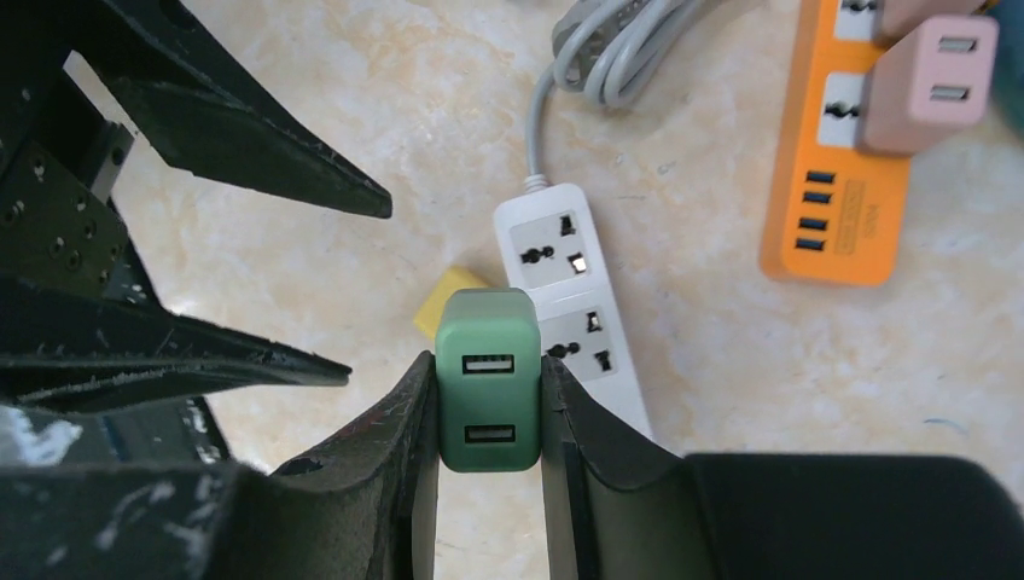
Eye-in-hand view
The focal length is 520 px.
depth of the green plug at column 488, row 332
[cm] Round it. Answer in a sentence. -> The camera is separated from the green plug at column 488, row 332 by 12 cm.
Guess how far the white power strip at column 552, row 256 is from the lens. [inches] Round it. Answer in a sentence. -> The distance from the camera to the white power strip at column 552, row 256 is 10 in.
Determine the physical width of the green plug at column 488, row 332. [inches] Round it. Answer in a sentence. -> The physical width of the green plug at column 488, row 332 comes out to 1 in.
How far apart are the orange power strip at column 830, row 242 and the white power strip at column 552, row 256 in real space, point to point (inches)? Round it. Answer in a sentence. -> The straight-line distance between the orange power strip at column 830, row 242 and the white power strip at column 552, row 256 is 5 in.
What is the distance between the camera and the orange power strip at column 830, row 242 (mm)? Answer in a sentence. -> The camera sees the orange power strip at column 830, row 242 at a depth of 236 mm.
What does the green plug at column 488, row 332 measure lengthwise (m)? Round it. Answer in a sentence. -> In real life, the green plug at column 488, row 332 is about 0.05 m long.
